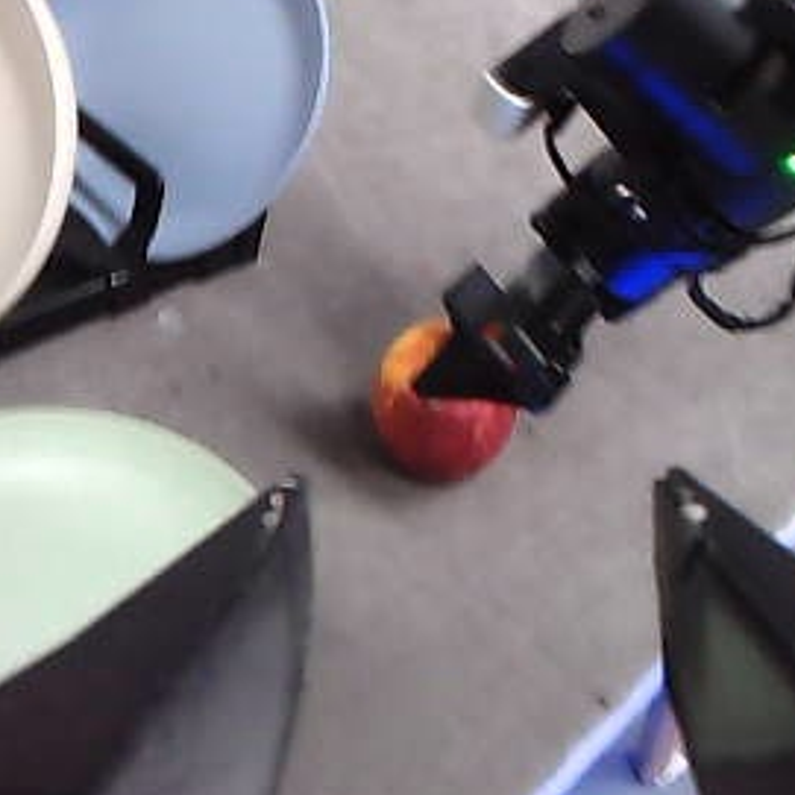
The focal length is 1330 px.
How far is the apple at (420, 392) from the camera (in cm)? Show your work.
Actual span ≈ 7.4 cm
Edge pixels: (386, 349), (481, 468)
Span in pixels = √((481 - 386)² + (468 - 349)²) = 152 px
Depth = focal length × actual span / span in pixels = 1330 × 7.4 / 152 = 64.8 cm
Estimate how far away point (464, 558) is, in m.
0.623
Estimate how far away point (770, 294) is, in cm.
86.5
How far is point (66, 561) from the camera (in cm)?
56.0
